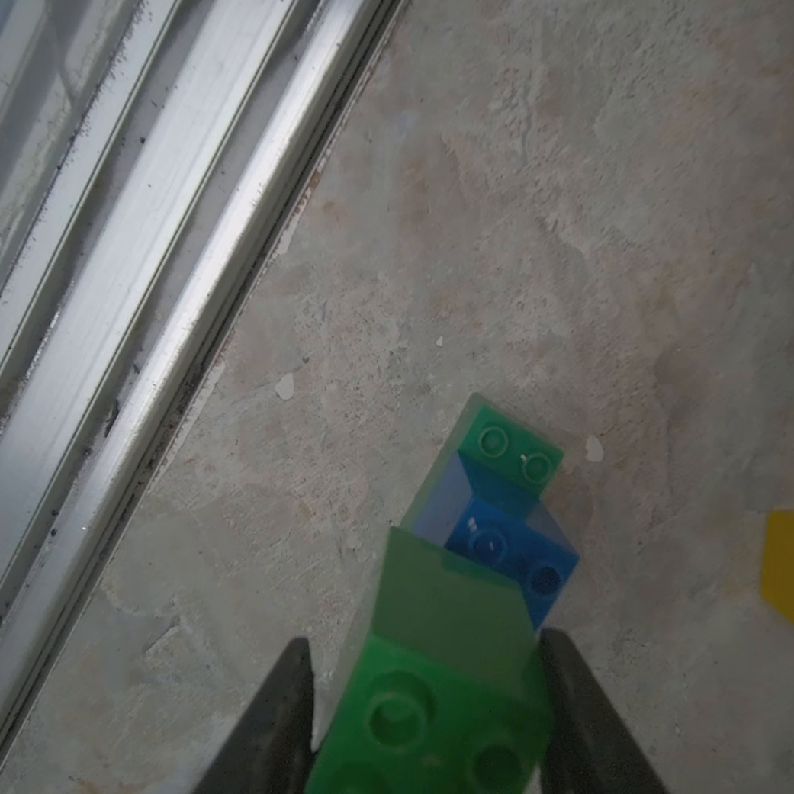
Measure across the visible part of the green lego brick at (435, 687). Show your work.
Actual size ≈ 2.9 cm
Endpoints: (356, 662), (551, 725)
Size in pixels = √((551 − 356)² + (725 − 662)²) = 205 px
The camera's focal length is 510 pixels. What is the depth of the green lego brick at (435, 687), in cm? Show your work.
Depth = focal length × actual size ÷ size in pixels = 510 × 2.9 ÷ 205 = 7.2 cm
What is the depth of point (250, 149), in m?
0.17
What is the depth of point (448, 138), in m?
0.17
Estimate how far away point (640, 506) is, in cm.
18.8
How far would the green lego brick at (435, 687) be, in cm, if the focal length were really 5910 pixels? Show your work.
Depth = focal length × actual size ÷ size in pixels = 5910 × 2.9 ÷ 205 = 83.6 cm
